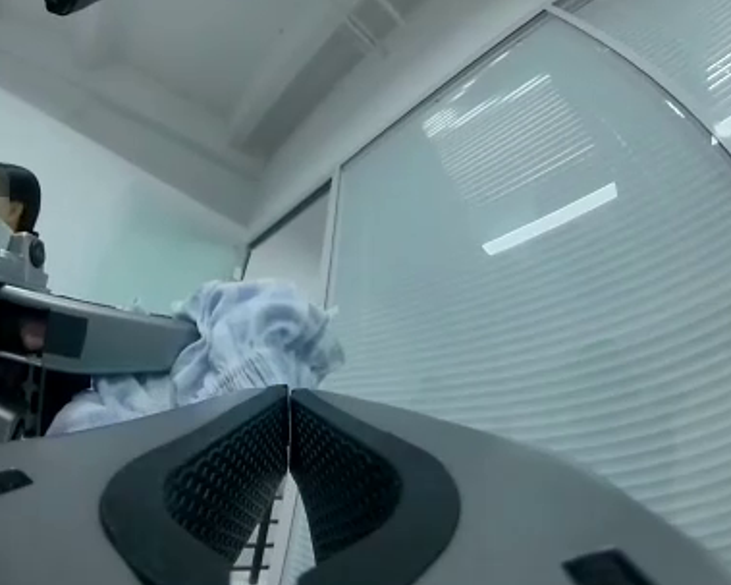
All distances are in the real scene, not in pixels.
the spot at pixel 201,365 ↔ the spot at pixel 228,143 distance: 2.49 metres
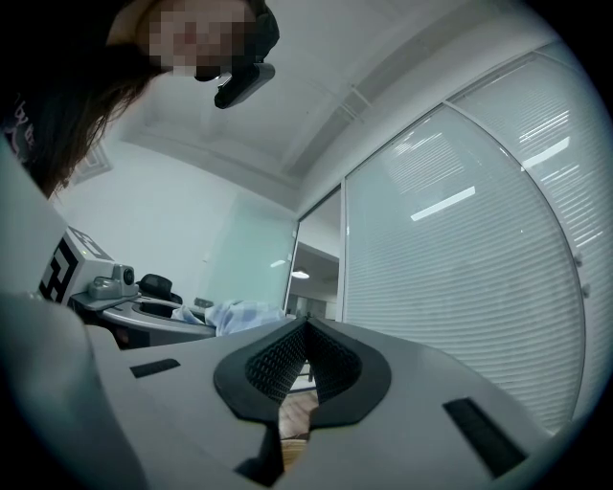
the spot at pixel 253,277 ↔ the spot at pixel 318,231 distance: 1.19 metres
